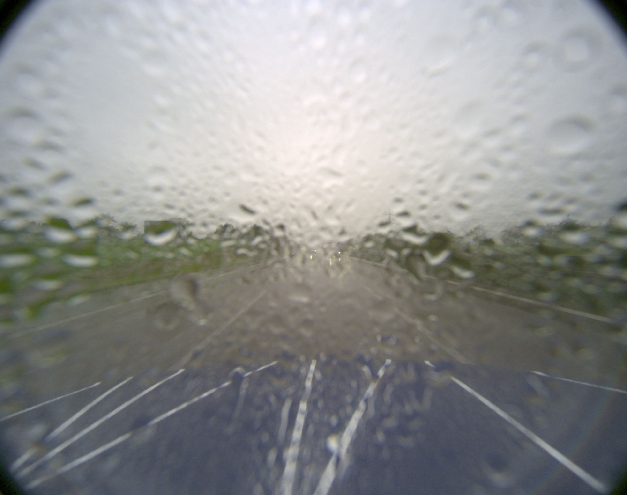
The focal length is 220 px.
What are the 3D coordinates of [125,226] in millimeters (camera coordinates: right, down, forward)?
(-57884, -7111, 67336)

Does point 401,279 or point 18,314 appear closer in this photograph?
point 18,314

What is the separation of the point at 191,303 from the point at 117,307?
7.35 ft

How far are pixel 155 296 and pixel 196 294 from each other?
147 centimetres

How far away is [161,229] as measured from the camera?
1782 cm

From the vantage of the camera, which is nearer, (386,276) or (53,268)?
(386,276)

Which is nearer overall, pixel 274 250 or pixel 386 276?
pixel 386 276

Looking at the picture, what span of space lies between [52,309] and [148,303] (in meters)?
2.68

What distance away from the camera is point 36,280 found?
453 inches

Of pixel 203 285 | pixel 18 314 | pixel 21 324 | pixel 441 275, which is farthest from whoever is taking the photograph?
pixel 441 275

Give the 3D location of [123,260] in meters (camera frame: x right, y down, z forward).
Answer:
(-16.69, 0.92, 19.23)

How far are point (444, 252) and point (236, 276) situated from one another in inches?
499

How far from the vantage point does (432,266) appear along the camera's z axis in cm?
1239

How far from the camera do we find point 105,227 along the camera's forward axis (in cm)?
5430

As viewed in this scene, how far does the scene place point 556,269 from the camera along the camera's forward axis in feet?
23.5

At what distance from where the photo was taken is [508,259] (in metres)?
8.10

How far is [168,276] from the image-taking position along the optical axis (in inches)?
569

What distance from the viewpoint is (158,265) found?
63.9 ft

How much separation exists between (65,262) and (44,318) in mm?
18920

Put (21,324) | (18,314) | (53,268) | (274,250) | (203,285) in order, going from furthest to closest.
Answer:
1. (274,250)
2. (53,268)
3. (203,285)
4. (18,314)
5. (21,324)

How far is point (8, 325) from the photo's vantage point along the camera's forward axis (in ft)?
17.5

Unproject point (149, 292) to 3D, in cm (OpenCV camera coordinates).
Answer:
(-688, 177, 919)

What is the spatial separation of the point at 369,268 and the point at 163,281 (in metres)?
13.5
